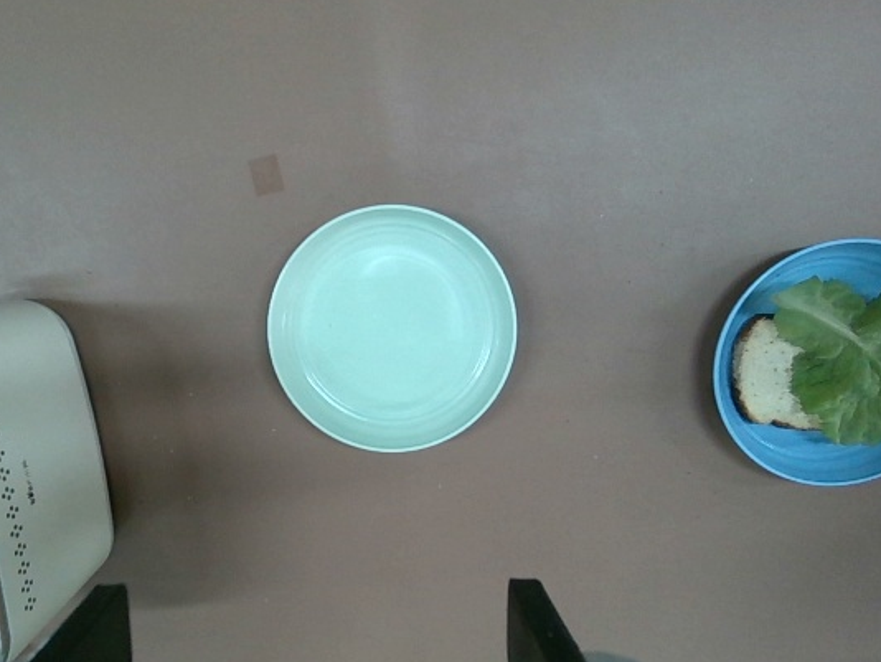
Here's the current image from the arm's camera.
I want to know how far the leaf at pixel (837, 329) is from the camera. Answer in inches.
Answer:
18.7 in.
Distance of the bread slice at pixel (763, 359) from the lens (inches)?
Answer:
20.1 in.
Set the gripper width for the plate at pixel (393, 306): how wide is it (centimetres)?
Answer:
19.9 cm.
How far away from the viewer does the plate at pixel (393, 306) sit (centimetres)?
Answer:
52.5 cm.
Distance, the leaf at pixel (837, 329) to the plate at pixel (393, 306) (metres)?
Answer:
0.335 m.
